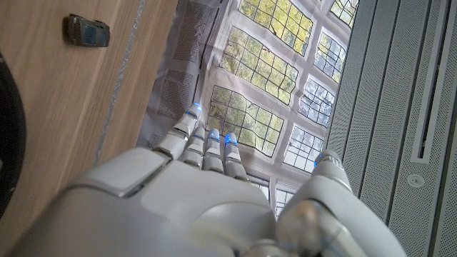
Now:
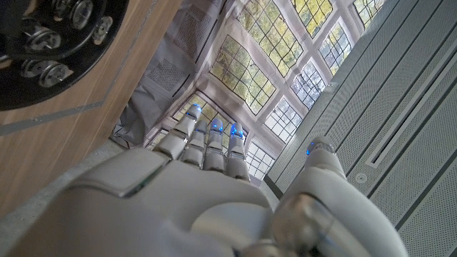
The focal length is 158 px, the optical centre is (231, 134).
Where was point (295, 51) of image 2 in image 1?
[291, 74]
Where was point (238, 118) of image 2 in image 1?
[254, 170]
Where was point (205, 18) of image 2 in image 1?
[185, 77]
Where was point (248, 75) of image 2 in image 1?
[250, 118]
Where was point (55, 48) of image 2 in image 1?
out of view
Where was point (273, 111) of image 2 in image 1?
[289, 144]
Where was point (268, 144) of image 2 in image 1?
[296, 183]
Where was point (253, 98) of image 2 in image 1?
[263, 140]
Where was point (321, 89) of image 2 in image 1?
[331, 101]
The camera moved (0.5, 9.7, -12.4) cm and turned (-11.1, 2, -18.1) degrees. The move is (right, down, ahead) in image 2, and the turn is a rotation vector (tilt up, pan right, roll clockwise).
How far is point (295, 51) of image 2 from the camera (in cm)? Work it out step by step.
Match in image 1: (291, 74)
Lens distortion: small, but non-square pixels can throw off triangulation
Depth ≈ 78.9 cm
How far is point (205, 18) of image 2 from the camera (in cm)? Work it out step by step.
Match in image 1: (185, 77)
Lens distortion: small, but non-square pixels can throw off triangulation
Depth ≈ 65.1 cm
